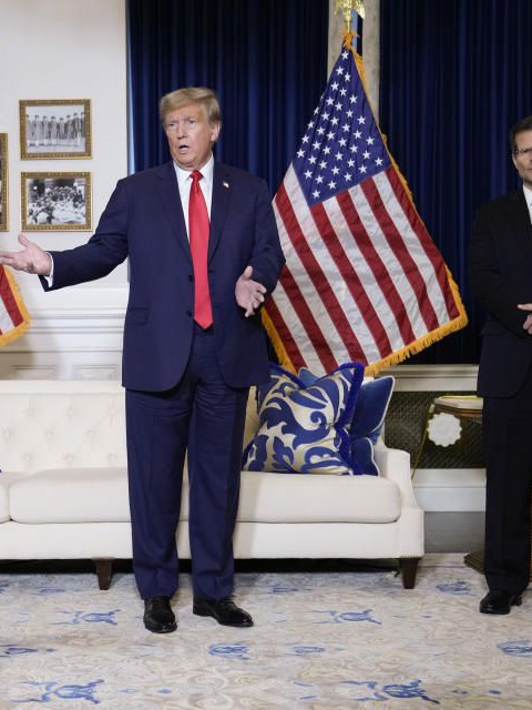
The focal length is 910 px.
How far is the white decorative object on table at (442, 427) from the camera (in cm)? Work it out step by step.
Edge pixels: (426, 429), (462, 429)
True size: about 20.3 cm
Size in the image = 462 - 426 = 36 px
Distance from the camera = focal length * true size / size in the image = 910 * 20.3 / 36 = 513.1 cm
